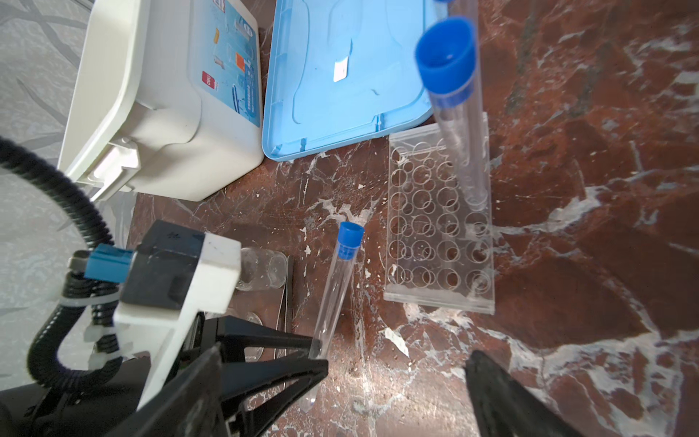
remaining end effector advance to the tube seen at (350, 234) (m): 0.072
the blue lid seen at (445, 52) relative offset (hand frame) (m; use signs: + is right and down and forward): [0.030, -0.096, 0.018]
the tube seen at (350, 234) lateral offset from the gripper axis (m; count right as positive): 0.008
